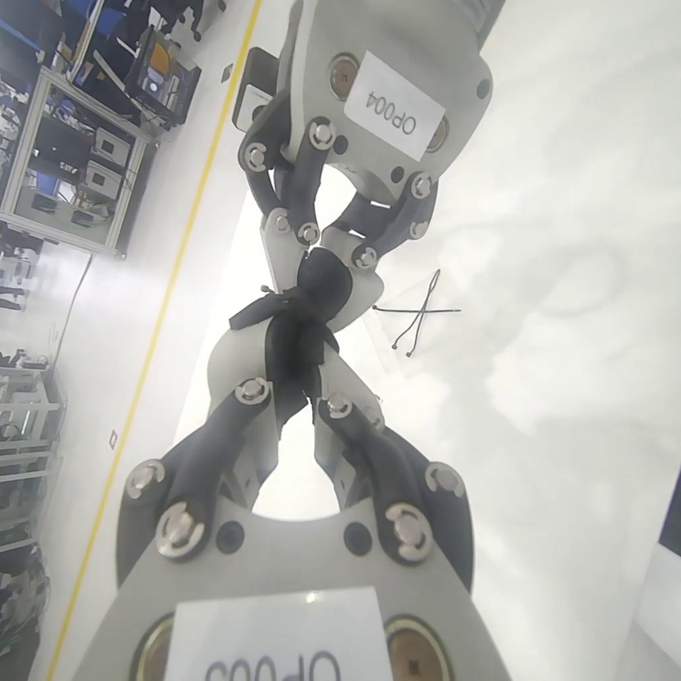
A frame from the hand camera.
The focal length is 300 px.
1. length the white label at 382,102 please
34 millimetres
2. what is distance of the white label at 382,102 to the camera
100 millimetres
